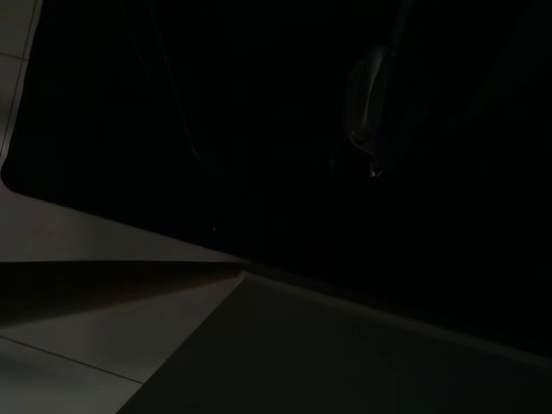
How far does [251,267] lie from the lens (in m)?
0.588
